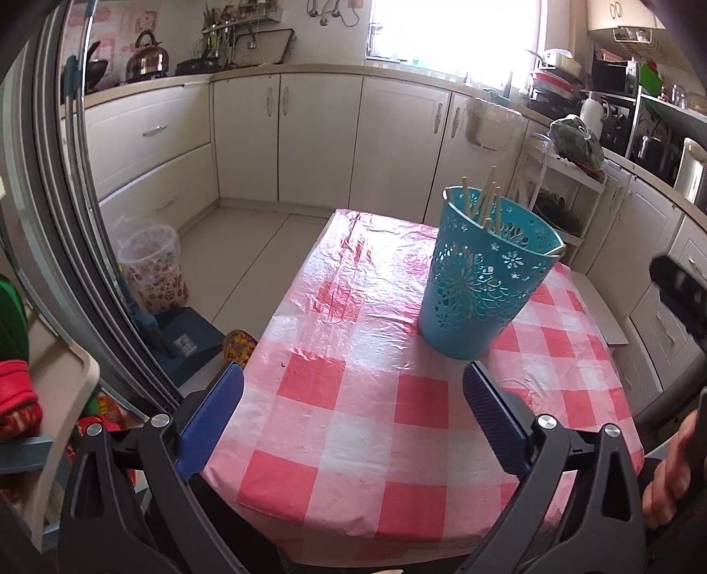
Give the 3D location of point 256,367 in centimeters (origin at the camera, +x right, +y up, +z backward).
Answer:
(-9.1, -7.7, -24.3)

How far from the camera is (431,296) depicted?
0.901 ft

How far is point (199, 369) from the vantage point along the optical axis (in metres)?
0.669

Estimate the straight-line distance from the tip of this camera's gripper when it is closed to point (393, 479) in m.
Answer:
0.135

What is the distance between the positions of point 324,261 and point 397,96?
941mm

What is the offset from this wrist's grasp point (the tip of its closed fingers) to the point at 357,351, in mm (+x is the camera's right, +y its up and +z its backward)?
(6, -33, -149)

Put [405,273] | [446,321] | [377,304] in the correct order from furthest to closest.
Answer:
[405,273], [377,304], [446,321]

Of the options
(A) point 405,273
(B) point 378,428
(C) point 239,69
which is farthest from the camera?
(C) point 239,69

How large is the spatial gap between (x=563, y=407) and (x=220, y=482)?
14.36 inches

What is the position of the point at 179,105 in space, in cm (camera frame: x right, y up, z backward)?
(-73.6, 77.6, -79.2)

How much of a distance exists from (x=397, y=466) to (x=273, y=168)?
1325mm

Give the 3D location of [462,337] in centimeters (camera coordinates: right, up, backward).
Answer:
(11.4, -5.3, -26.1)

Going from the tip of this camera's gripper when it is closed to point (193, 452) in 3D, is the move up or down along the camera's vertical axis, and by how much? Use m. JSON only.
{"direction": "down", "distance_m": 0.018}

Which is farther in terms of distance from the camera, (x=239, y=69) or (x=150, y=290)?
(x=239, y=69)

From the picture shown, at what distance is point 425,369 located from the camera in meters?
0.271

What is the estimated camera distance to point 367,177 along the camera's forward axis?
1.175 metres

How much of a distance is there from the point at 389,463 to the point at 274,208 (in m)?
1.368

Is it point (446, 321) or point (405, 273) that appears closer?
point (446, 321)

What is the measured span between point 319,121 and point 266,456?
1.215 m

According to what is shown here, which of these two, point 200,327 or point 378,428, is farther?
point 200,327

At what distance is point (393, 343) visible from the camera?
0.962 ft

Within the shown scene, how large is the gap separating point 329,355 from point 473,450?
172mm

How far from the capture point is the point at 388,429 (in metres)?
0.216

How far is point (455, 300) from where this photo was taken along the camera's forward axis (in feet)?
0.795

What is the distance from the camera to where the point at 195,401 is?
0.079m

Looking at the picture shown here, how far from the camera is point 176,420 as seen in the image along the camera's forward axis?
2.69 inches

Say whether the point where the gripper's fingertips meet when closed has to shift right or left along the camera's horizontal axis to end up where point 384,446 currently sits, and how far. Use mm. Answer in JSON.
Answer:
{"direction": "right", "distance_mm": 28}
